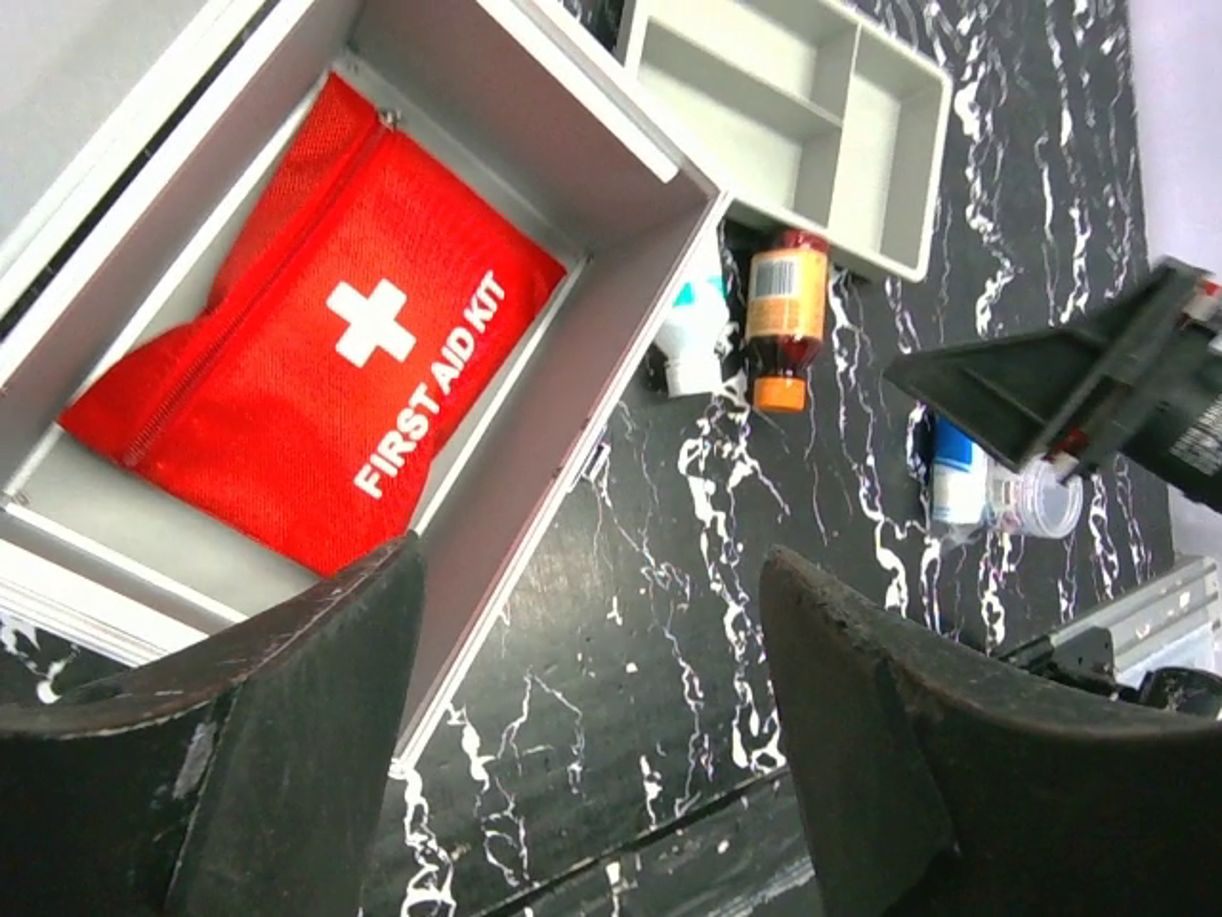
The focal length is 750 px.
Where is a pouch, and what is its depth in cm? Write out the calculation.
Position in the image: (375, 295)
Edges: (204, 509), (461, 184)
Span in pixels = √((461 − 204)² + (509 − 184)²) = 414 px
True span ≈ 17.5 cm
Distance from the camera = focal length × true span / span in pixels = 750 × 17.5 / 414 = 31.7 cm
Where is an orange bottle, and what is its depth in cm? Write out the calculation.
Position in the image: (787, 291)
Edges: (778, 409), (792, 230)
Span in pixels = √((792 − 778)² + (409 − 230)²) = 180 px
True span ≈ 10.0 cm
Distance from the camera = focal length × true span / span in pixels = 750 × 10.0 / 180 = 41.7 cm
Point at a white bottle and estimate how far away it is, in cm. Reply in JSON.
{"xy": [690, 335], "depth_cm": 38.8}
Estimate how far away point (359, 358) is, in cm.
30.2
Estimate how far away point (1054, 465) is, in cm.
33.8
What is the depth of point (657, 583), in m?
0.425
